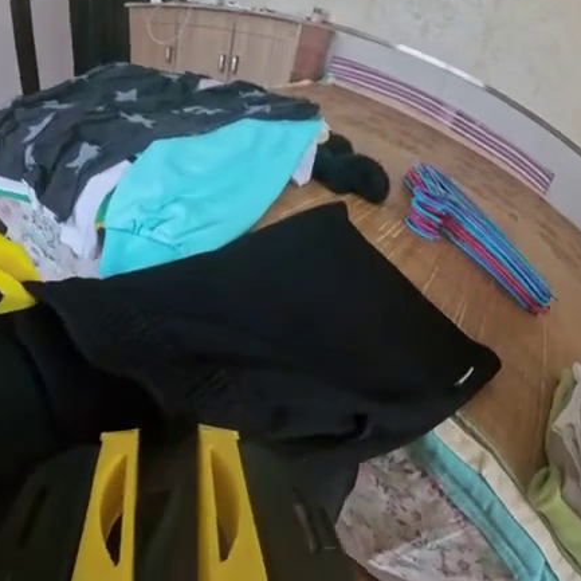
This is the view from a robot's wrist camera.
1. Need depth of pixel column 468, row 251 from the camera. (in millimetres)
868mm
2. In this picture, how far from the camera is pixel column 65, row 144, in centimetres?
61.1cm
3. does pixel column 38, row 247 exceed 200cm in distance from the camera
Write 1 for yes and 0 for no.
0
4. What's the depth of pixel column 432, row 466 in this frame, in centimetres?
44.2cm
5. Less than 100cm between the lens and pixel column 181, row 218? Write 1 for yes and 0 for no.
1
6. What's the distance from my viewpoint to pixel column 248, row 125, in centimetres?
76.4cm
